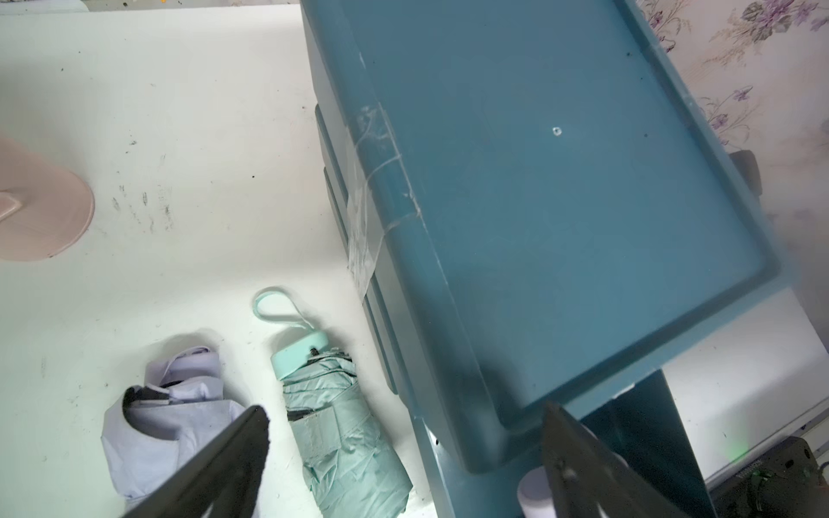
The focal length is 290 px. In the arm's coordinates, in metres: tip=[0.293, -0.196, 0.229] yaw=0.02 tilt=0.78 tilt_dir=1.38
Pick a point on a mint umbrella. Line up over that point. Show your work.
Mint umbrella: at (341, 421)
Spot straight below the gripper: (366, 372)
Gap right in the image ≈ -0.023 m
Gap up in the image ≈ -0.033 m
Image right, in the arm's axes = (cos(yaw), sin(yaw)) = (cos(0.02), sin(0.02)) = (1.000, 0.020)
Image up, in the arm's axes = (-sin(yaw), cos(yaw)) = (-0.020, 1.000)
Move = gap right × image right + gap up × image up = -0.023 × (1.000, 0.020) + (-0.033) × (-0.020, 1.000) = (-0.022, -0.033) m
Goal = tip + move = (0.293, -0.196) + (-0.022, -0.033) = (0.271, -0.229) m
Length of the move = √((-0.022)² + (-0.033)²) = 0.040 m
Lined up already (within 0.02 m)? 0.040 ≥ 0.02, so no
